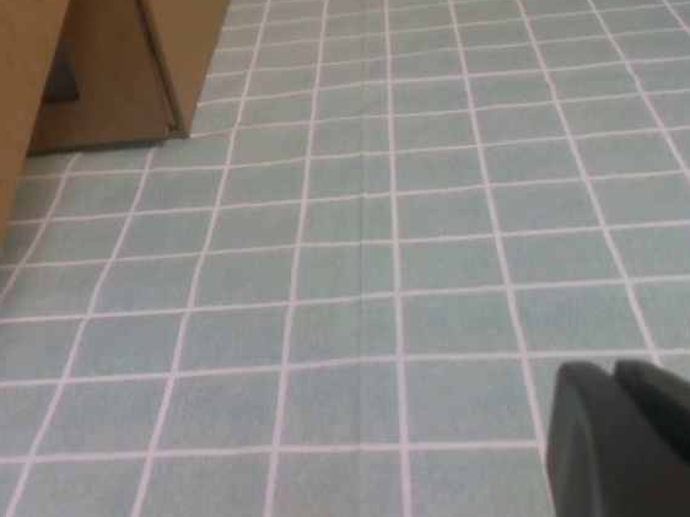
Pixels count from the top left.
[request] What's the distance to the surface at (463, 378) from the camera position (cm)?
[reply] around 29.1 cm
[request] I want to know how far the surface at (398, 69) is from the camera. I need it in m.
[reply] around 0.501 m
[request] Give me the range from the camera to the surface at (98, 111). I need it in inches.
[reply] around 17.4 in
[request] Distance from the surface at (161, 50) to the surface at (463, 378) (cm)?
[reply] around 26.0 cm
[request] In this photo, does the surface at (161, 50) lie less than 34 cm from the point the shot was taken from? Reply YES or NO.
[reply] NO
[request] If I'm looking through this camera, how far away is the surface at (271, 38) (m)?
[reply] around 0.563 m
